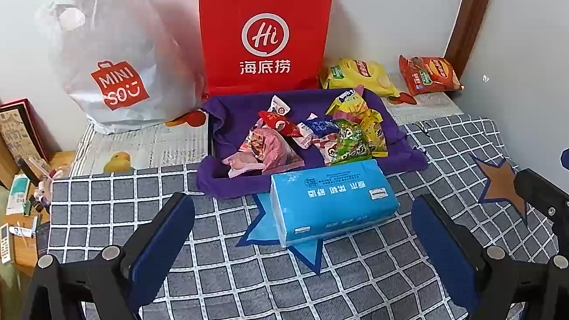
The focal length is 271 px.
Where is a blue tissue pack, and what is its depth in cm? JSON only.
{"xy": [334, 201], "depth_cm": 32.3}
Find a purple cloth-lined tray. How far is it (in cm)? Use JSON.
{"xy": [229, 118], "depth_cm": 49.9}
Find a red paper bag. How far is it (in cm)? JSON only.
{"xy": [264, 26], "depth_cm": 44.6}
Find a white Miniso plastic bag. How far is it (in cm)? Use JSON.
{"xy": [115, 52], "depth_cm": 33.7}
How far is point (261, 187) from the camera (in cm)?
36.9
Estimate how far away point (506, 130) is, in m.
0.588
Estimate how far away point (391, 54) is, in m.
0.695
